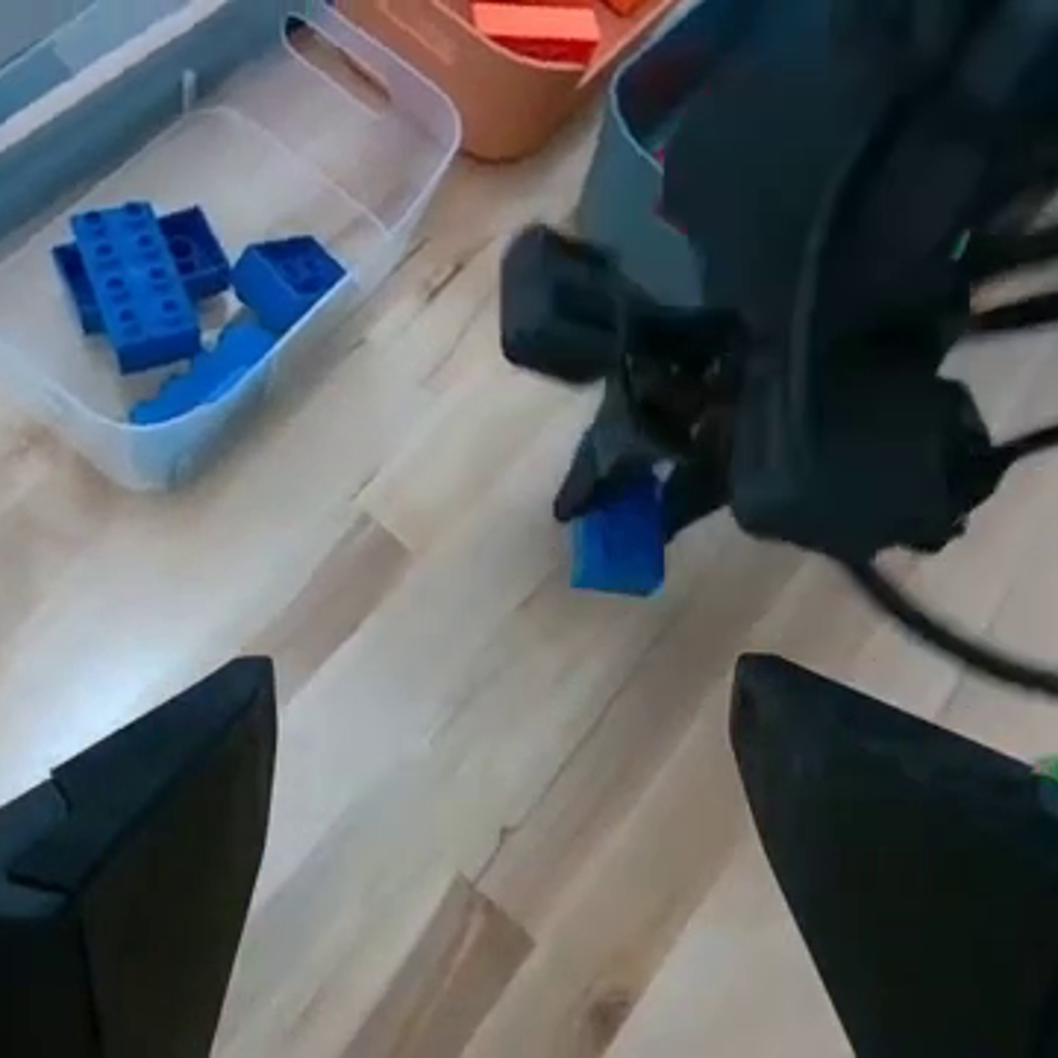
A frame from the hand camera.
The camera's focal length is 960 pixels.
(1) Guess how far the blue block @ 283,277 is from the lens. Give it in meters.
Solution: 0.396
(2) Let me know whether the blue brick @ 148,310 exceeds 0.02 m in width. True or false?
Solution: true
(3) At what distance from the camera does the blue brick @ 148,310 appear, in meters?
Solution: 0.359
